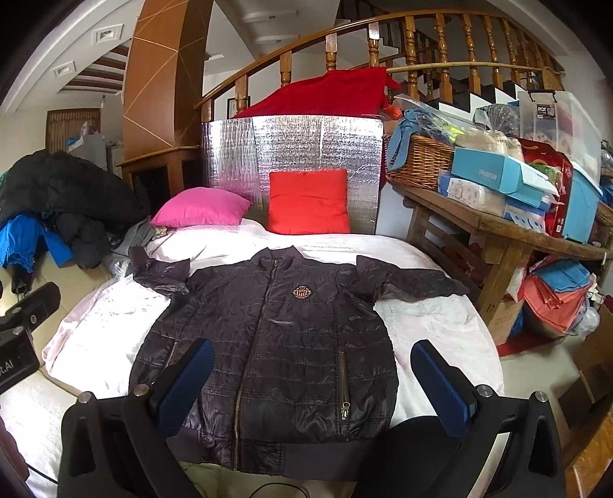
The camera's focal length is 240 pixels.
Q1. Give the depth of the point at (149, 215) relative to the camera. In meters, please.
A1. 0.827 meters

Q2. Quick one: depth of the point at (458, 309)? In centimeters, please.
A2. 55.1 centimeters

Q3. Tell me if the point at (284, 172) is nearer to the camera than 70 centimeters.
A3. Nope

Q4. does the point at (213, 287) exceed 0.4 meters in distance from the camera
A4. Yep

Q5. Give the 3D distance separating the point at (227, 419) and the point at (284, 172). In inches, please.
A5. 45.1 inches

